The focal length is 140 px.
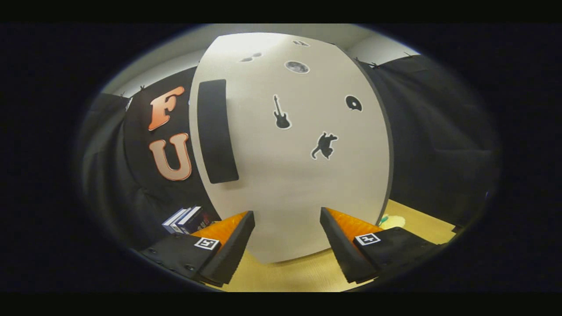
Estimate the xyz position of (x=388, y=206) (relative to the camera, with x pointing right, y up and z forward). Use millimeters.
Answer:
(582, -273, 612)

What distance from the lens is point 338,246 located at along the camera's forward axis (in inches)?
3.51

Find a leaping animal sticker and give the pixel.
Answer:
(325, 145)

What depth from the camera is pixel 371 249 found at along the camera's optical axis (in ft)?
0.198

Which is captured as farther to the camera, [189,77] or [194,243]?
[189,77]

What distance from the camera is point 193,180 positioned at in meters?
0.731

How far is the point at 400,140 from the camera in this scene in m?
0.825

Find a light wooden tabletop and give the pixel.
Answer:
[290,274]

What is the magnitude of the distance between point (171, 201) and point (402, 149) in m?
1.737

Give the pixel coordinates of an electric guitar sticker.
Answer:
[280,116]

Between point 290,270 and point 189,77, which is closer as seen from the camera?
point 290,270

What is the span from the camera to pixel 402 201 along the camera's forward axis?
88.6 cm

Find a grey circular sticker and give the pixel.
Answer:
(297,66)

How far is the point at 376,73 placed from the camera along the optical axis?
747mm

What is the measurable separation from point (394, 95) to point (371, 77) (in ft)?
0.814

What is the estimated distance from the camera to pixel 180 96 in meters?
0.615

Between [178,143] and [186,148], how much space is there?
0.243 feet

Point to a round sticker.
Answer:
(353,102)

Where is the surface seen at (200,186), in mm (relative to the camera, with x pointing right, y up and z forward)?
(-497, -154, 743)

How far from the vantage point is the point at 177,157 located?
0.688 metres

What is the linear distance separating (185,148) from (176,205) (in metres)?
0.462

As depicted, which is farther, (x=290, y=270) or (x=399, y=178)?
(x=399, y=178)

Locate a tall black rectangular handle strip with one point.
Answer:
(217, 131)
